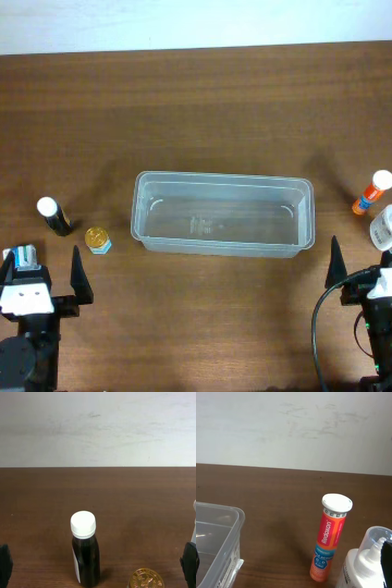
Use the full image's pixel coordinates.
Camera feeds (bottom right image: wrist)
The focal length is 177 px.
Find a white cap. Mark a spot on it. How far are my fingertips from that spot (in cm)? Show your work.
Where the fingertips would meet: at (282, 554), depth ≈ 9.5 cm
White cap: at (337, 502), depth ≈ 19.9 cm
Ahead = object depth - fingertip depth = 19.9 - 9.5 = 10.4 cm
Right of the fingertips ≈ 6.1 cm
Down from the fingertips ≈ -2.0 cm
Total distance = √(ahead² + right² + down²) = √(10.4² + 6.1² + (-2.0)²) = 12.2 cm
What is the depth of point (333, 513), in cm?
19.3
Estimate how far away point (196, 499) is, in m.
0.432
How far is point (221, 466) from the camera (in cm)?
61.0
